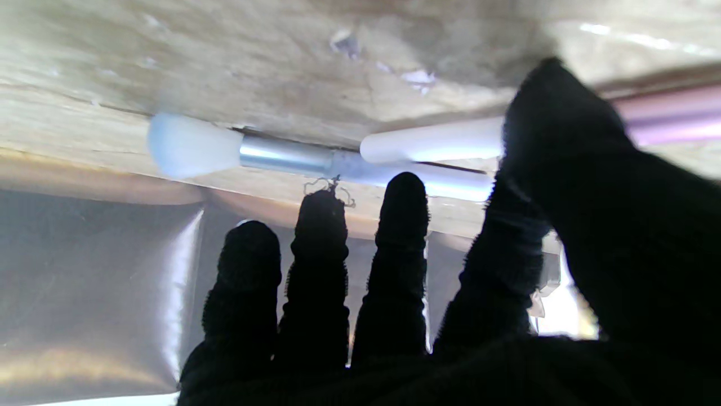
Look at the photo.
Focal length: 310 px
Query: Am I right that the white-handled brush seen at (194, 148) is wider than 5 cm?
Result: No.
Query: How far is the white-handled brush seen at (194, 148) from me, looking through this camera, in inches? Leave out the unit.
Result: 4.9
